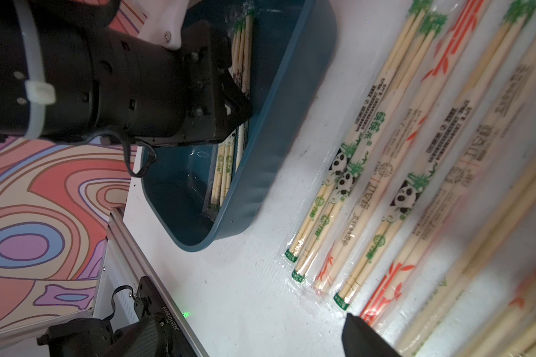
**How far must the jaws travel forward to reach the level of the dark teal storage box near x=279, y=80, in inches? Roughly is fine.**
4 in

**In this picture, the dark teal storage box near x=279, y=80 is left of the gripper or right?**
right

